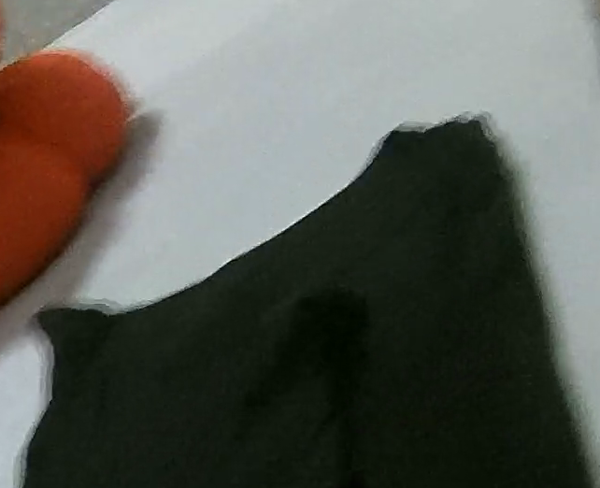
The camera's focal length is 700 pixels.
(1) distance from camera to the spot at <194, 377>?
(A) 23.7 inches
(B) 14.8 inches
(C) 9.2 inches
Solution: C
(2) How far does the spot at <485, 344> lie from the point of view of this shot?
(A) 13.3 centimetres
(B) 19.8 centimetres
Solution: B
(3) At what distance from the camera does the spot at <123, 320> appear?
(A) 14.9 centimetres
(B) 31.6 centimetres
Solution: B
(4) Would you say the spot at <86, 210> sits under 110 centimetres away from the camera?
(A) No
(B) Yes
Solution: B
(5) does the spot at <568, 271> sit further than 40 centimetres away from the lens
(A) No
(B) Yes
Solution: A
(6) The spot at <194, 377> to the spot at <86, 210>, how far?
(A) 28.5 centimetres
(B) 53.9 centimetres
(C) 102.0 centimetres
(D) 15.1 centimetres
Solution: A
